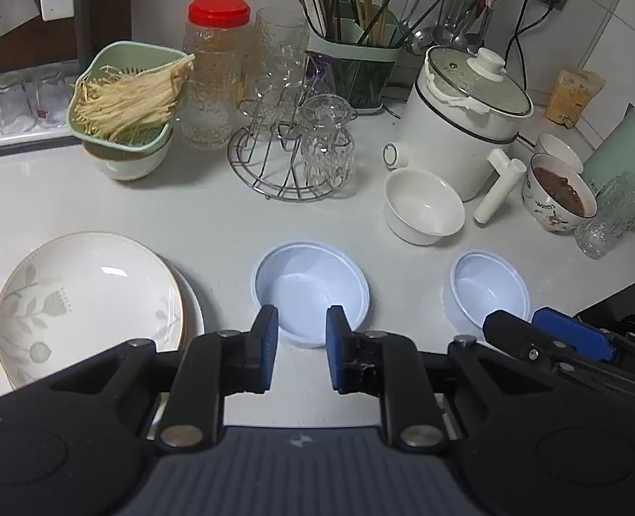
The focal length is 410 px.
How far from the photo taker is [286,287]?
1.451ft

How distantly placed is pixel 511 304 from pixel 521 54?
0.644 metres

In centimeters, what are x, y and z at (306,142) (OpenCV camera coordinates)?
(-1.3, -13.6, 47.0)

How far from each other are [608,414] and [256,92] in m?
0.514

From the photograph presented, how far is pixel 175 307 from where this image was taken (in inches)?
13.69

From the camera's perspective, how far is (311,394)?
379 millimetres

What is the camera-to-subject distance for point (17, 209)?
39.9cm

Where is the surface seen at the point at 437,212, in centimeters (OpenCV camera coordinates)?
(16.8, -6.2, 55.1)

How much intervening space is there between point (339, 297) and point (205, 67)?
30.8 cm

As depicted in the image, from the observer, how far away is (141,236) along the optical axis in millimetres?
430

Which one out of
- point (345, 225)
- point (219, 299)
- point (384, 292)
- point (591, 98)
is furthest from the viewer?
point (591, 98)

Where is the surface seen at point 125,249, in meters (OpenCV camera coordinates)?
(-0.186, -0.006, 0.365)

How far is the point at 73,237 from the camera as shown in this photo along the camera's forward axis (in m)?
0.348

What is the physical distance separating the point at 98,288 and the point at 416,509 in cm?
39.6

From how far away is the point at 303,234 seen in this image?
0.490 m

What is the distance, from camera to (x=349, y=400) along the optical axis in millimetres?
384

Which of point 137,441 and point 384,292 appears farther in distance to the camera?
point 384,292

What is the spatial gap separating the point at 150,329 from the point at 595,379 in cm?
35.6

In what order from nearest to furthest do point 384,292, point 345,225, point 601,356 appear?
1. point 601,356
2. point 384,292
3. point 345,225

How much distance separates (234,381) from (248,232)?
1.242 feet

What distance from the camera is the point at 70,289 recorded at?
0.353 metres

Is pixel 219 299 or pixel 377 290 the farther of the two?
pixel 377 290
